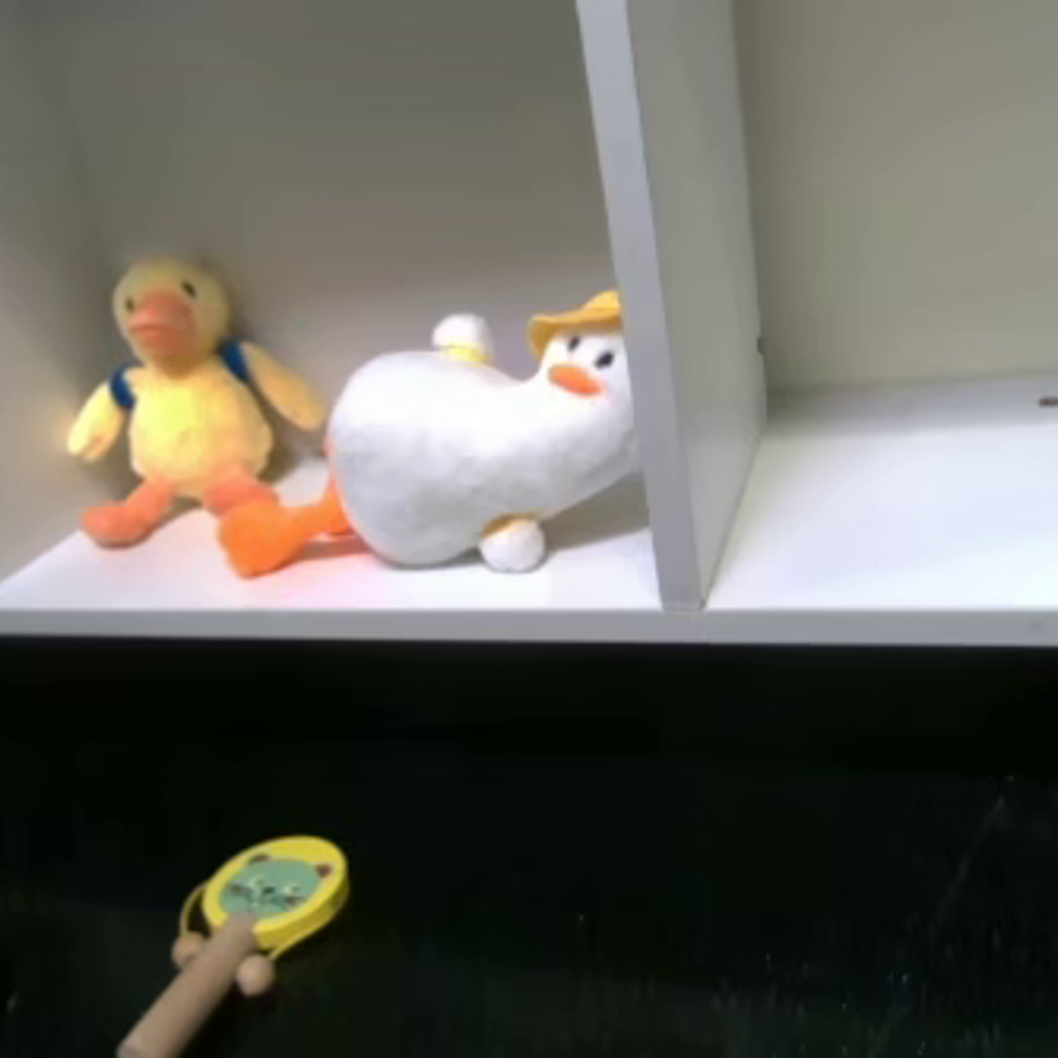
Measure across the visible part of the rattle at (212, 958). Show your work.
Real span ≈ 9.4 cm
Endpoints: (119, 1052), (327, 844)
Span in pixels = √((327 − 119)² + (1052 − 844)²) = 294 px
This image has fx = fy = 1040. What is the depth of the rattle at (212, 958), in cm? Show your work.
Distance from the camera = focal length × real span / span in pixels = 1040 × 9.4 / 294 = 33.3 cm
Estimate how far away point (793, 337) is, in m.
0.463
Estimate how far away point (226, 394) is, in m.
0.477
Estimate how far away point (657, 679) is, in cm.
44.2
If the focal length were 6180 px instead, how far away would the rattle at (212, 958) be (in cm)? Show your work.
Distance from the camera = focal length × real span / span in pixels = 6180 × 9.4 / 294 = 197.6 cm
